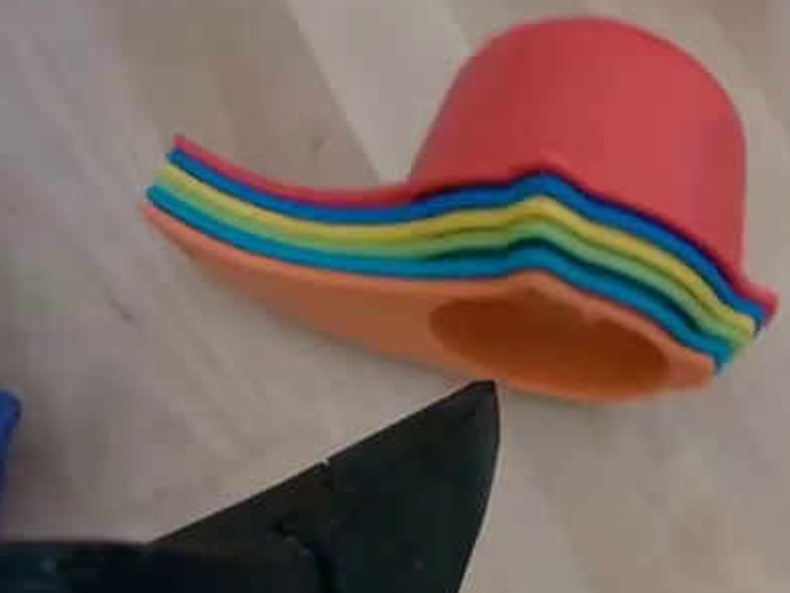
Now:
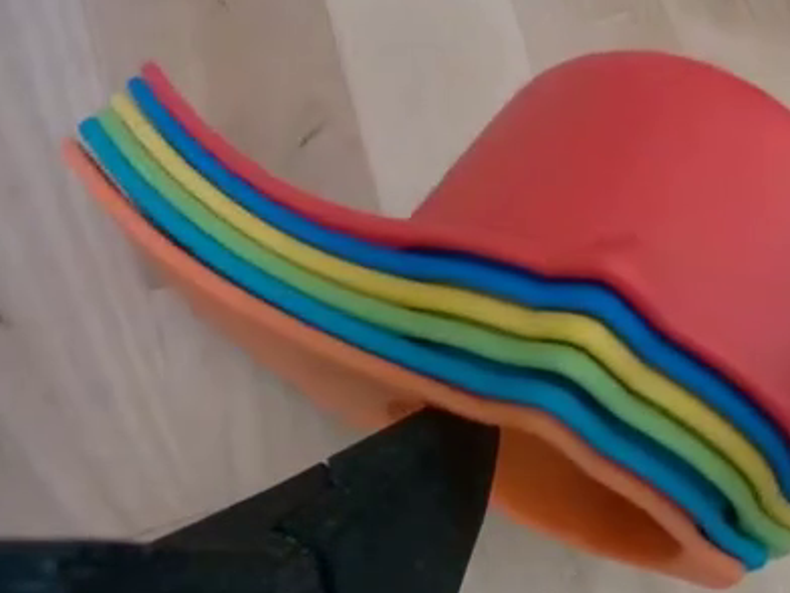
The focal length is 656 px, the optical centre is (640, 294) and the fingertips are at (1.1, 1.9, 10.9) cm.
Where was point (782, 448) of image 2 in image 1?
[709, 265]
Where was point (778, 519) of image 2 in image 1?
[724, 319]
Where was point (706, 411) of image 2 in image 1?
[646, 245]
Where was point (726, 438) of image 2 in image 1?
[666, 263]
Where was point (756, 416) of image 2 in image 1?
[682, 243]
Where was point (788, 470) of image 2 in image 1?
[719, 281]
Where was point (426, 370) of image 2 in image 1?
[447, 274]
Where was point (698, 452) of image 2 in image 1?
[651, 277]
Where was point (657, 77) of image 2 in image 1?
[564, 33]
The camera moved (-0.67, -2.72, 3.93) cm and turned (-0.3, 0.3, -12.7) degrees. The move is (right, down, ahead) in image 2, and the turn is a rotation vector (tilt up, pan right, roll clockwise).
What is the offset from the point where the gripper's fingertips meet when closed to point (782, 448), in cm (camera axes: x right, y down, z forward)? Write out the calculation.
Match in image 1: (709, 265)
Lens distortion: small
Corrected for the turn = (709, 265) rotated by (0.3, -0.3, 12.7) degrees = (711, 277)
Shift in y = 277 - 448 = -171 px
Pixels from centre = 277 - 294 = -17 px
Depth = (focal length × move down - pixels from centre × move ahead) / shift = (656 × (-2.72) - (-17) × 3.93) / (-171) = (-1784.32 - (-66.81)) / (-171) = -1717.51 / (-171) = 10.0 cm
Right of the camera = (x - centre x) × depth / focal length = (782 - 640) × 10.0 / 656 = 2.2 cm
Down from the camera = (y - centre y) × depth / focal length = (448 - 294) × 10.0 / 656 = 2.3 cm
From the fingertips = (right, down, depth) - fingertips = (2.2, 2.3, 10.0) - (1.1, 1.9, 10.9) = (1.1, 0.4, -0.9) cm
Between the fingers? yes
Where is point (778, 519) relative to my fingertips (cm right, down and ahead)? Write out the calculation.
Match in image 1: (724, 319)
Lens distortion: small
Corrected for the turn = (724, 319) rotated by (0.3, -0.3, 12.7) degrees = (713, 333)
Shift in y = 333 - 519 = -186 px
Pixels from centre = 333 - 294 = 39 px
Depth = (focal length × move down - pixels from centre × move ahead) / shift = (656 × (-2.72) - 39 × 3.93) / (-186) = (-1784.32 - 153.27) / (-186) = -1937.59 / (-186) = 10.4 cm
Right of the camera = (x - centre x) × depth / focal length = (778 - 640) × 10.4 / 656 = 2.2 cm
Down from the camera = (y - centre y) × depth / focal length = (519 - 294) × 10.4 / 656 = 3.6 cm
From the fingertips = (right, down, depth) - fingertips = (2.2, 3.6, 10.4) - (1.1, 1.9, 10.9) = (1.1, 1.7, -0.5) cm
Between the fingers? maybe
